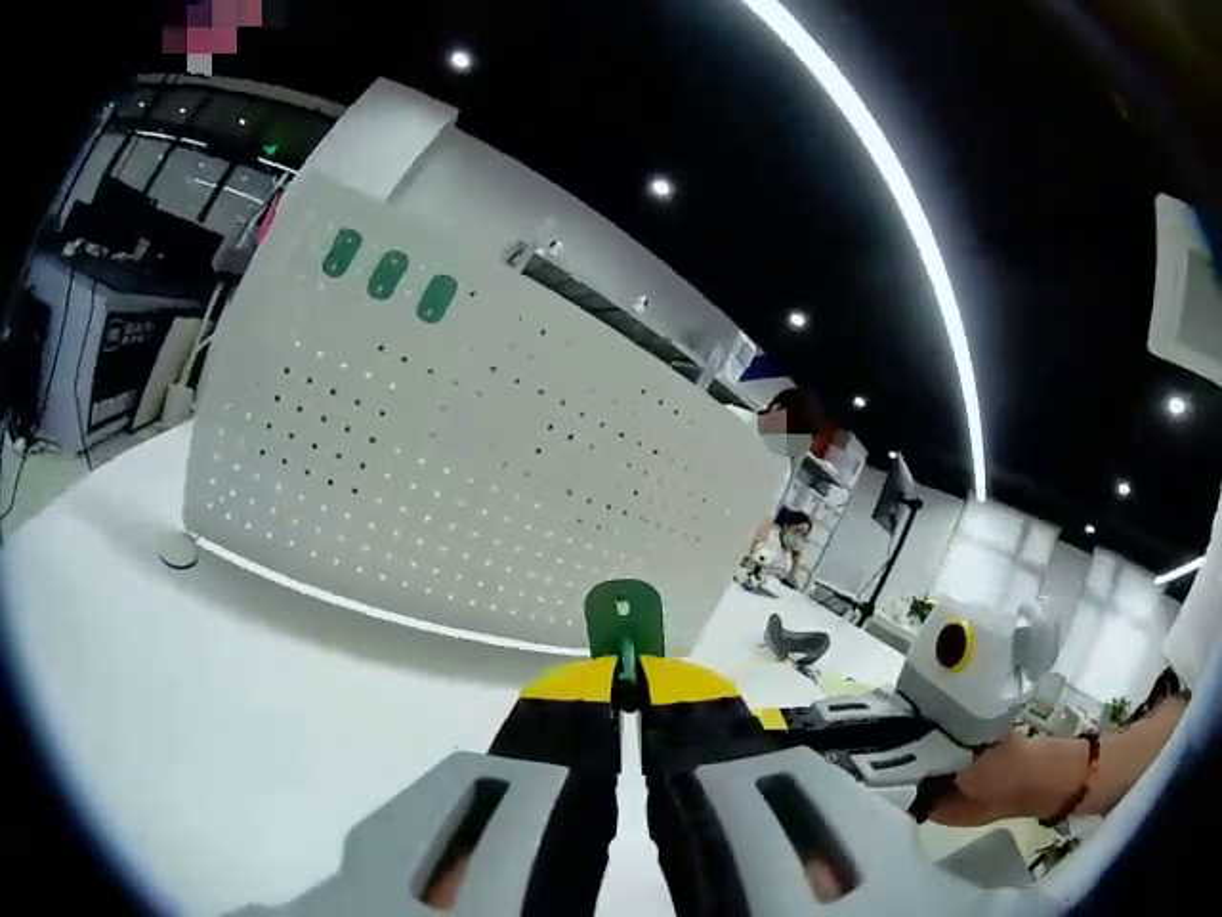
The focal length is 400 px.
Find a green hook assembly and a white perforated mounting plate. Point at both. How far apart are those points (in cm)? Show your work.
Green hook assembly: at (623, 621), depth ≈ 12.2 cm
White perforated mounting plate: at (459, 459), depth ≈ 35.5 cm
Difference in the image plane ≈ 16.2 cm
Depth difference = 35.5 - 12.2 = 23.3 cm
Total distance = sqrt(difference in the image plane^2 + depth difference^2) = sqrt(16.2^2 + 23.3^2) = 28.4 cm
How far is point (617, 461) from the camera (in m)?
0.44
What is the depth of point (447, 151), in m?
1.97
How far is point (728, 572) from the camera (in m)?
0.59
